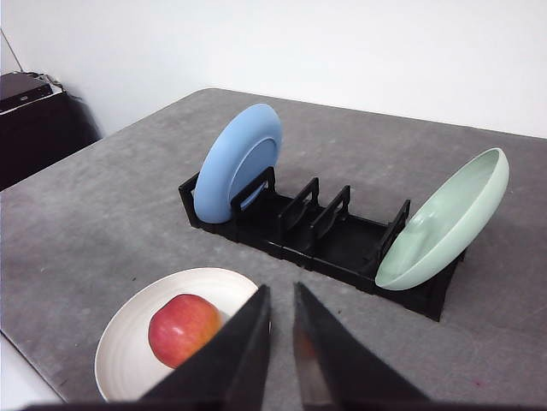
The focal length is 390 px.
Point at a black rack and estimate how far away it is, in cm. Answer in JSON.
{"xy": [343, 246], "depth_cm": 55.3}
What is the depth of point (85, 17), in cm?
135.5
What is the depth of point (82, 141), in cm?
179.4
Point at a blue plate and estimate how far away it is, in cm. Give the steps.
Location: (245, 149)
Edge pixels: (195, 211), (276, 114)
Span in the image = sqrt((276 - 195)**2 + (211 - 114)**2) = 126 px
Real span ~ 18.3 cm
Distance from the camera = focal length * real span / span in the image = 390 * 18.3 / 126 = 56.6 cm
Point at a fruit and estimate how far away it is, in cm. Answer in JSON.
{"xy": [183, 325], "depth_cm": 40.3}
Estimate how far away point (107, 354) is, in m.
0.440
